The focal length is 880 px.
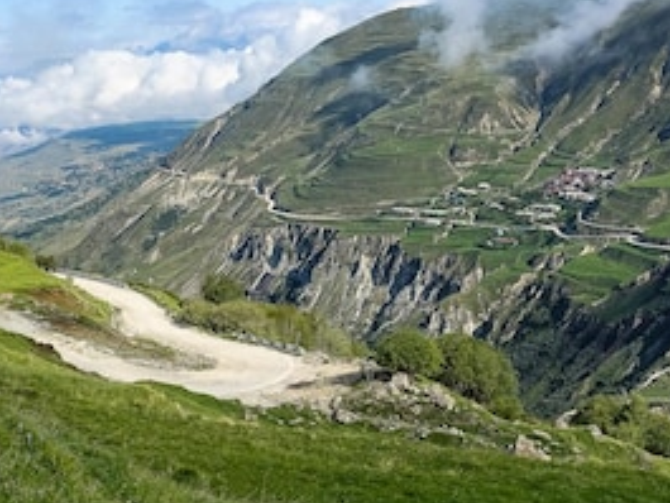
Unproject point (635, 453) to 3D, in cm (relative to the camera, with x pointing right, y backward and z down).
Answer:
(2467, -8044, 1682)

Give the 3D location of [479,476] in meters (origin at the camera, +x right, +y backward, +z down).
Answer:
(5.05, -34.12, 8.18)

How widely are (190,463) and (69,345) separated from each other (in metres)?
52.1

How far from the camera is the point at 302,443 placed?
3688cm

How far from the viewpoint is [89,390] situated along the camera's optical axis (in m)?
41.5

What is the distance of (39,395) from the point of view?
34.7 m

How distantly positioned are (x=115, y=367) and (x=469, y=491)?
4685cm

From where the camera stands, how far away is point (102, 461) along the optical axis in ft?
54.9

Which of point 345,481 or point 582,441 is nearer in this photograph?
point 345,481

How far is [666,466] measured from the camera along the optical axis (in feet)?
248

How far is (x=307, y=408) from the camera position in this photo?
2501 inches

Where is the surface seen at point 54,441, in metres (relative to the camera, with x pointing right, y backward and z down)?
(-5.34, -16.33, 3.61)

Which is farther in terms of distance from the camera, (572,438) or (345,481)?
(572,438)

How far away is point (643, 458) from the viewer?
77448 mm

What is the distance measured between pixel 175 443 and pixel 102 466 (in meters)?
15.2

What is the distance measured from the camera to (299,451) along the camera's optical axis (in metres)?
34.7

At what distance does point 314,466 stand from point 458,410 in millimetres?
41511

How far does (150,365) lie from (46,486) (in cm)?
6276

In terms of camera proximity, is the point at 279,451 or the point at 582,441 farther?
the point at 582,441

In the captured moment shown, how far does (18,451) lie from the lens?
49.7ft

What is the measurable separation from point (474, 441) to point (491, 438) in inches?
194
